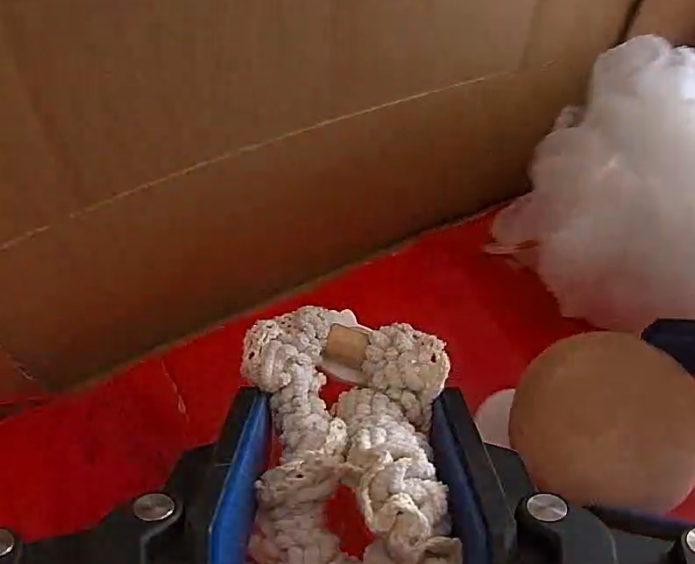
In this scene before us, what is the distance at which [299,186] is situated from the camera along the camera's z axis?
134 millimetres

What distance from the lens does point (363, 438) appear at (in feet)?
0.327

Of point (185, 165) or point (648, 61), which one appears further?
point (648, 61)

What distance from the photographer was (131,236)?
11.7cm

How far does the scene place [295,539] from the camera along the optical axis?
0.095 m

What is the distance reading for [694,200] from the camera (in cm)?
12.3

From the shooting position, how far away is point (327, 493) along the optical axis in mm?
97

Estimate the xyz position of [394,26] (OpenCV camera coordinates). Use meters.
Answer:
(0.010, -0.055, 0.108)

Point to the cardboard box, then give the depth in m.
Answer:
(175,100), 0.095 m

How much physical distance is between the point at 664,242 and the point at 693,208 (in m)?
0.013

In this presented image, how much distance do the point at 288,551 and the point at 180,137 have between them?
84mm

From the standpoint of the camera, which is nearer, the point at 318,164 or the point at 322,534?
the point at 322,534

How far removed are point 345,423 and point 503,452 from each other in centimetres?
3.3

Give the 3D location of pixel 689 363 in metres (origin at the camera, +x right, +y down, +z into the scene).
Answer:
(0.093, 0.023, 0.125)

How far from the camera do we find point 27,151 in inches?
3.33

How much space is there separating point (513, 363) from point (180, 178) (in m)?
0.118

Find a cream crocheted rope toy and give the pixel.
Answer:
(351, 495)

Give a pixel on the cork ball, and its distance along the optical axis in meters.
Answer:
[609, 421], 0.117 meters

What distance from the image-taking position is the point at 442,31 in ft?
0.379

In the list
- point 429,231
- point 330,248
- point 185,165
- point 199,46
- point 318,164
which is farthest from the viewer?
point 429,231
